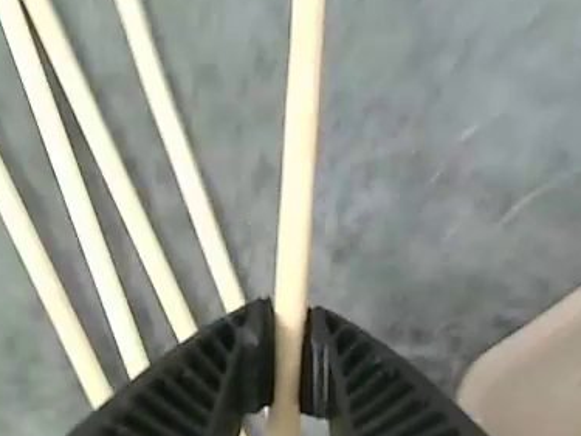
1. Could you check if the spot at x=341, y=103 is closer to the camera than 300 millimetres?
yep
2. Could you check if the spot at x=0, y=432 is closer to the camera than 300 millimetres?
yep
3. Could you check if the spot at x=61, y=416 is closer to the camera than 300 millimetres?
yep
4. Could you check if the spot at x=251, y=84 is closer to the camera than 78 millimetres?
nope
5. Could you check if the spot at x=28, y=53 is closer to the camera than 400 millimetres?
yep
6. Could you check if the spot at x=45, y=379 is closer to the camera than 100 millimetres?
nope
